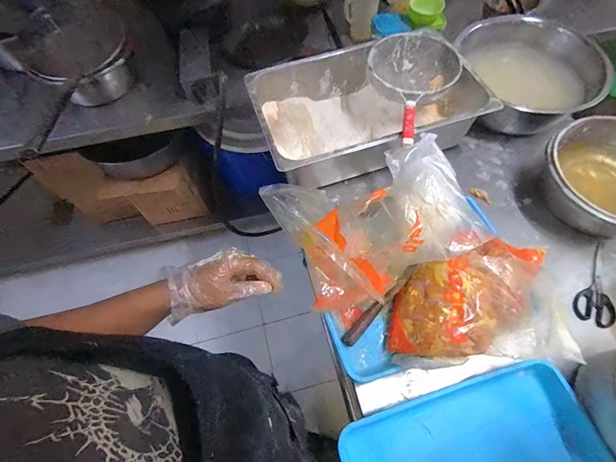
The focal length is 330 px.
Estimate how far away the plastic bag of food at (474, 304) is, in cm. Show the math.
Endpoints: (388, 349), (543, 252)
Real span: about 34.0 cm
Span in pixels = sqrt((543 - 388)^2 + (349 - 252)^2) = 183 px
Depth = focal length * real span / span in pixels = 330 * 34.0 / 183 = 61.3 cm
